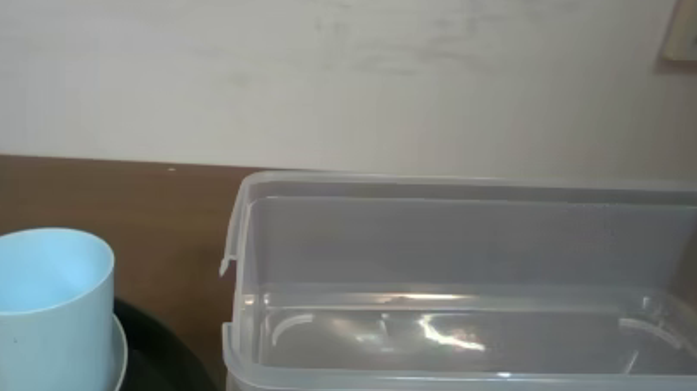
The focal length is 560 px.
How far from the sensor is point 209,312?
0.386 m

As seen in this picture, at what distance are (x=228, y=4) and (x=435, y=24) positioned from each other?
20.3cm

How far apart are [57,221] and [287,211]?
0.833 feet

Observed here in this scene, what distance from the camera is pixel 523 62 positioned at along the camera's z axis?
59.1cm

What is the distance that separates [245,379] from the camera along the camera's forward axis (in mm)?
190

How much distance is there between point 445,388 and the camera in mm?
200

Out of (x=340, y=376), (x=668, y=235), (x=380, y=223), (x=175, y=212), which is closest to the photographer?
(x=340, y=376)

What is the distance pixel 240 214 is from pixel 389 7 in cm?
33.3

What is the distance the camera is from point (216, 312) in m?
0.387

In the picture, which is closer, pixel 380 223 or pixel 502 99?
pixel 380 223

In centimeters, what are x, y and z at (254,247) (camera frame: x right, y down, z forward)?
(-5.7, 3.1, 33.3)

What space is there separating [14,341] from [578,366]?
332 mm

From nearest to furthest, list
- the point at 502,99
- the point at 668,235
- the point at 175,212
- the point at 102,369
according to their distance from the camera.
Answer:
the point at 102,369, the point at 668,235, the point at 175,212, the point at 502,99

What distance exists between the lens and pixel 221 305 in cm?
39.3

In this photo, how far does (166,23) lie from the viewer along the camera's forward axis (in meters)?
0.553

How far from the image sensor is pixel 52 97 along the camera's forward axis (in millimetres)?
576

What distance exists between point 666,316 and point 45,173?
0.578m

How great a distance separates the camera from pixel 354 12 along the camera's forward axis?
0.560m

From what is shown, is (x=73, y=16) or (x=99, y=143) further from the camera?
(x=99, y=143)

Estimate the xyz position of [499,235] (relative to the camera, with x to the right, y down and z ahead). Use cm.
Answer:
(10.0, 2.7, 39.0)

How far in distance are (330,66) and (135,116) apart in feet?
0.710

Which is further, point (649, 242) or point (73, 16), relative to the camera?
point (73, 16)

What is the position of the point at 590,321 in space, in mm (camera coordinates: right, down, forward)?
(170, 90, 413)
